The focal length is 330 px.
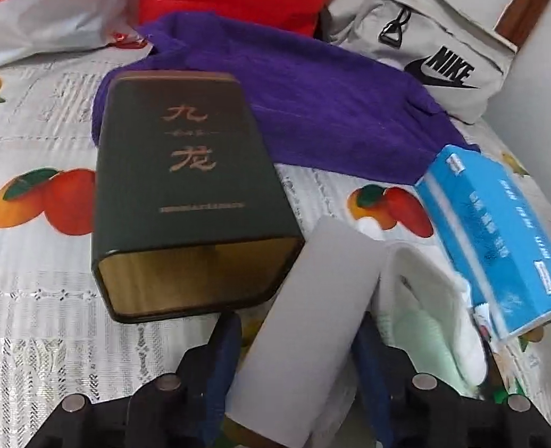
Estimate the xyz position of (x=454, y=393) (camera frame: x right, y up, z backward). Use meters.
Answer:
(0.045, -0.043, -0.065)

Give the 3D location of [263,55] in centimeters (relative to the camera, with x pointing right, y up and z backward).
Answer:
(-1.7, 20.0, -35.1)

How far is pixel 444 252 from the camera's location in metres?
0.240

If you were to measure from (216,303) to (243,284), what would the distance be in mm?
21

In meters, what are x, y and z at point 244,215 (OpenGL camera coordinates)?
(-0.011, 0.003, -0.118)

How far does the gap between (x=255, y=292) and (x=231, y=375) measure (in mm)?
63

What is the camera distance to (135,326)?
0.458 ft

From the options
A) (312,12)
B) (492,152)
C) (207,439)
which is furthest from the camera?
(492,152)

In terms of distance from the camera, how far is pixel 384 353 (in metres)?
0.088

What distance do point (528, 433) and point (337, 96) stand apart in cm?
35.3

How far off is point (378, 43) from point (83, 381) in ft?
1.520

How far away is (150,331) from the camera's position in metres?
0.140

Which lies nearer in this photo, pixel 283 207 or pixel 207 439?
pixel 207 439

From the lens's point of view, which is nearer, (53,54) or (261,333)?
(261,333)

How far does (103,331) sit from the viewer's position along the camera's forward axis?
0.433 ft

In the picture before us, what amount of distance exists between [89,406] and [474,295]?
0.244 metres

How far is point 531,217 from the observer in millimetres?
209

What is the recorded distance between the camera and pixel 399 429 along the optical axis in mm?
62

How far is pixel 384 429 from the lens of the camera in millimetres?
66

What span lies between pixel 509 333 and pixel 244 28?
400 millimetres

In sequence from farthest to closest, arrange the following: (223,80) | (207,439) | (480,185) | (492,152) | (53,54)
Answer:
(492,152), (53,54), (480,185), (223,80), (207,439)

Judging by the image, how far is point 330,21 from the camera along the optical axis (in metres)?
0.386

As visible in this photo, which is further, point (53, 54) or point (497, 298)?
point (53, 54)
